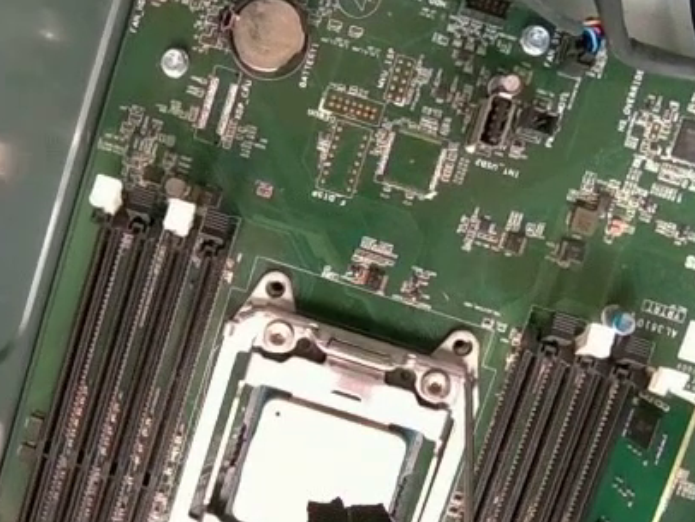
please estimate depth for the point at (31, 223)
(in cm) Return JSON. Answer: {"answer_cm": 17.4}
How far is the point at (31, 223) to the point at (543, 373), in cm? Return JSON. Answer: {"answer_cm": 14.7}
Checking: how far is the point at (314, 380) from my camera right now, in cm? Return JSON. Answer: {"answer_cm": 19.0}
Say how far the point at (476, 486) is from the point at (654, 60). (in cm) Return JSON. Answer: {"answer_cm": 12.6}
Report the point-to-point distance between the point at (389, 341) and the point at (314, 380). (in cm) Return JSON. Answer: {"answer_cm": 2.5}
How far away does the point at (543, 373) sit from the point where this was shot, in cm? Return JSON. Answer: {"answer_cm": 19.6}
Less than 7 cm between the lens and the point at (654, 60)? Return JSON. Answer: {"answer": false}
